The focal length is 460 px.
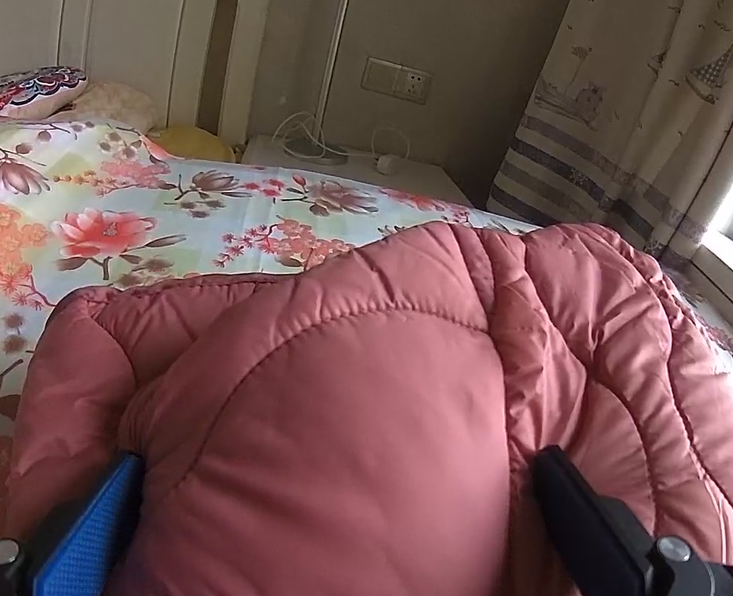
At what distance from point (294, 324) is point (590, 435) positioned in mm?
91

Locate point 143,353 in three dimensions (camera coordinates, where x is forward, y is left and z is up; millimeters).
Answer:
(128, 68, -16)

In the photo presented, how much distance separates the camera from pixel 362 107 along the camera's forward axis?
1095 millimetres

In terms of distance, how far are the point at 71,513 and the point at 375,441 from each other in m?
0.066

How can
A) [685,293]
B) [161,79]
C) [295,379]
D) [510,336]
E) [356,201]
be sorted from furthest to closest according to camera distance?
[161,79], [685,293], [356,201], [510,336], [295,379]

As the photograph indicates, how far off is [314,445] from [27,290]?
0.815ft

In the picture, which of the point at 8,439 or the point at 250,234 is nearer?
the point at 8,439

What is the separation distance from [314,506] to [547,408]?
74 mm

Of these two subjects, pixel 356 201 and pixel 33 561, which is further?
pixel 356 201

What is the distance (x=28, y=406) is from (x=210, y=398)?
0.062 meters

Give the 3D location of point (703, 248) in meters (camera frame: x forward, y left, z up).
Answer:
(0.587, -0.545, 0.088)

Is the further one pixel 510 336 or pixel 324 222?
pixel 324 222

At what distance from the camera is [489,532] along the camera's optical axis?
9.1 centimetres

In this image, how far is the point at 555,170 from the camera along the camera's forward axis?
0.901 meters

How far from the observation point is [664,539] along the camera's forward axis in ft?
0.219

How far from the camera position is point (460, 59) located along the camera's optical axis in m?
1.049

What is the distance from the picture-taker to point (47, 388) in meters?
0.107

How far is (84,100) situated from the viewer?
2.537ft

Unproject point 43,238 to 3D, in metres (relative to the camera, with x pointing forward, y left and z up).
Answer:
(0.268, 0.231, 0.047)

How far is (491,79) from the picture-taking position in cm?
108.7

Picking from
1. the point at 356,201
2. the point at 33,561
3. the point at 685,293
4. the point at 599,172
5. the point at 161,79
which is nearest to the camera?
the point at 33,561

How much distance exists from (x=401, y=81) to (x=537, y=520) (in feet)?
3.761

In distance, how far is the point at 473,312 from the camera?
0.134 metres
